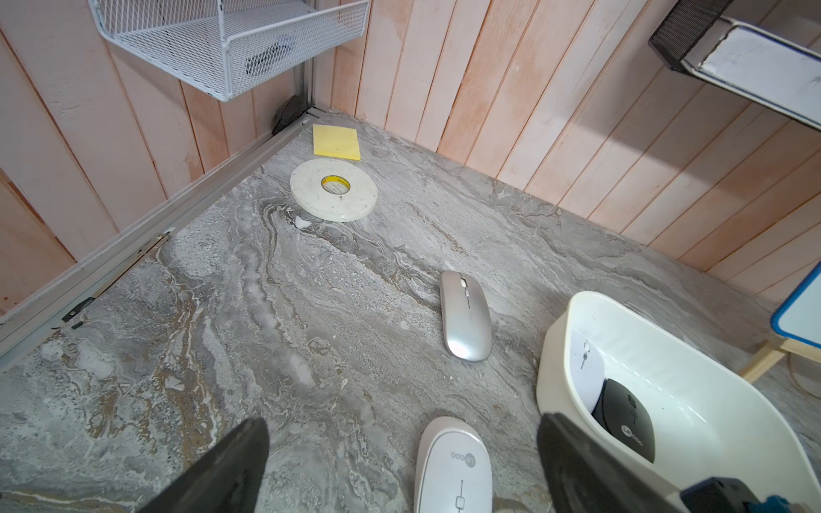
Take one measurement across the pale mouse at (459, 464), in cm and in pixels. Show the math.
Actual span ≈ 5.8 cm
Edge pixels: (416, 464), (490, 464)
Apparent span = 490 - 416 = 74 px
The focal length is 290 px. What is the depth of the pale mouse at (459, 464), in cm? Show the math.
Distance from the camera = focal length * actual span / apparent span = 290 * 5.8 / 74 = 22.7 cm
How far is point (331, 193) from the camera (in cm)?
40.0
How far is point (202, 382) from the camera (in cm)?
23.3
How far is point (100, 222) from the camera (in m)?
0.316
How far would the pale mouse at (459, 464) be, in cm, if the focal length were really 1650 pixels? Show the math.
Distance from the camera = focal length * actual span / apparent span = 1650 * 5.8 / 74 = 129.3 cm
